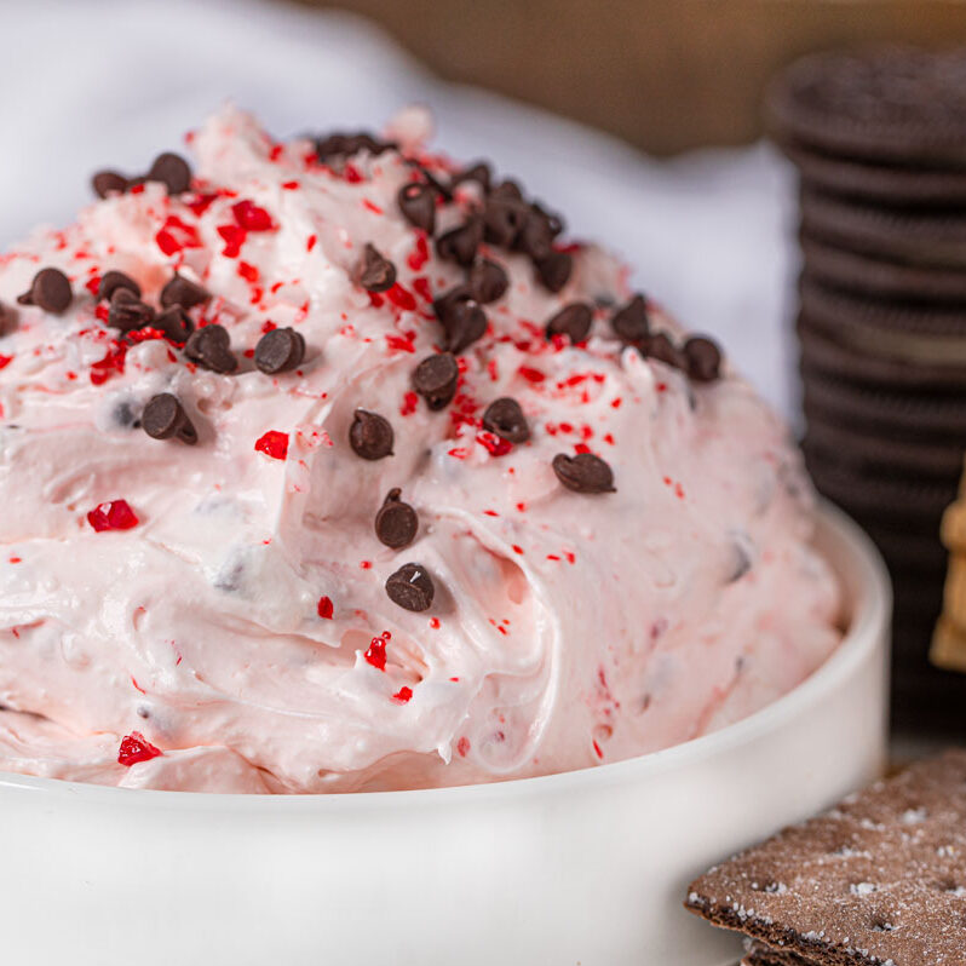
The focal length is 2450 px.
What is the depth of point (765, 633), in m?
0.261
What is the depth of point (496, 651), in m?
0.237
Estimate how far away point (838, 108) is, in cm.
32.1
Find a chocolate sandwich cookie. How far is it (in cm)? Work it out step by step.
Pixel: (884, 450)
Edges: (806, 438), (962, 461)
Size in pixels = √((962 - 806)² + (461 - 438)²) = 158 px
Physical size ≈ 2.1 cm
Distance = focal length · physical size / size in pixels = 2450 · 2.1 / 158 = 32.6 cm
